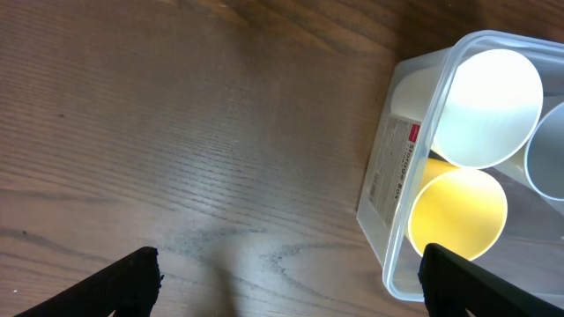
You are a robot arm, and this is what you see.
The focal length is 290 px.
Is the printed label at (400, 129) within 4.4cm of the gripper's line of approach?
no
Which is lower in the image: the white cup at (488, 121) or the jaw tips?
the jaw tips
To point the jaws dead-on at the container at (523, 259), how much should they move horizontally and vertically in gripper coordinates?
right 28.3cm, down 18.1cm
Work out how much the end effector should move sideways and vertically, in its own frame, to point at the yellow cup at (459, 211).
right 14.8cm, down 7.3cm
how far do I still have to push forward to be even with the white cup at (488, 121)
about 11.6cm
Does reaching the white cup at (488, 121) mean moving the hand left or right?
right
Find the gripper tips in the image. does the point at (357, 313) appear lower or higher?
lower
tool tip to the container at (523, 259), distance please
about 38.0cm
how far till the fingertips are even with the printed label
about 13.7cm
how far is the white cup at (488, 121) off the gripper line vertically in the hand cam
up 1.0cm
